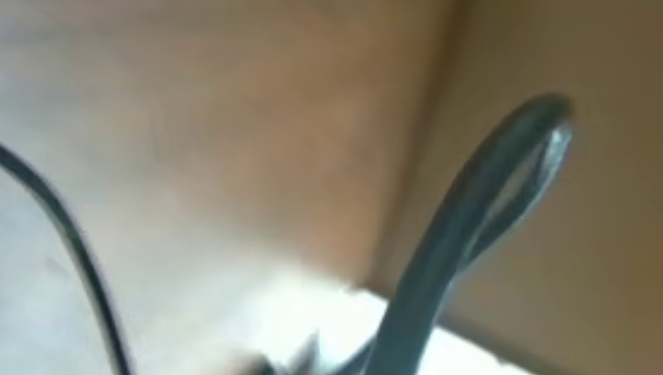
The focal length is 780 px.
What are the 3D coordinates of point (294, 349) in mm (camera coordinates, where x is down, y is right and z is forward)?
(148, -33, 713)

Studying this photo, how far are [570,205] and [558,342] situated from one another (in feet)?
0.56

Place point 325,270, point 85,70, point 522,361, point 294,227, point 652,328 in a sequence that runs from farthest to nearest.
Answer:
point 522,361, point 652,328, point 325,270, point 294,227, point 85,70

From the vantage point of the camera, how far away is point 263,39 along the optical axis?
404 mm

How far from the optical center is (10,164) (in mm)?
266

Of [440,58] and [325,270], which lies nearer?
[325,270]

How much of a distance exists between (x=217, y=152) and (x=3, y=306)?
144mm

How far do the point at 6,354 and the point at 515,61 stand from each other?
66.6 cm

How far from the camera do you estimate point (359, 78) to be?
56.8 cm

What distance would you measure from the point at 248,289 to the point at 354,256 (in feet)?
0.86

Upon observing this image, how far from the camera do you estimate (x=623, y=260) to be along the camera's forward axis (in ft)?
2.80

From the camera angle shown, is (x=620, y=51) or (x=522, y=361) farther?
(x=522, y=361)

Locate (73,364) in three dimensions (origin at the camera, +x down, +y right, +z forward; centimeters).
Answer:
(8.1, -11.7, 36.0)

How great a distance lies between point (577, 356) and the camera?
90.8cm

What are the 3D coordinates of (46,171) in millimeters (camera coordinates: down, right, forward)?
(-5, -102, 289)

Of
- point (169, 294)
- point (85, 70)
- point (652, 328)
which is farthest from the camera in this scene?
point (652, 328)

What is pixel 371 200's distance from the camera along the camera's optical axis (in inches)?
29.87

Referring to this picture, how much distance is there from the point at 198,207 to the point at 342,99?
17.5cm

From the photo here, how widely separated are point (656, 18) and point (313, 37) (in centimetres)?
47.1

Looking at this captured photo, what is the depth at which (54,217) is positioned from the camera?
0.993ft

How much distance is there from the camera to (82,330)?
1.171 feet

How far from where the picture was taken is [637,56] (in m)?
0.79

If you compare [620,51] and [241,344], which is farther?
[620,51]
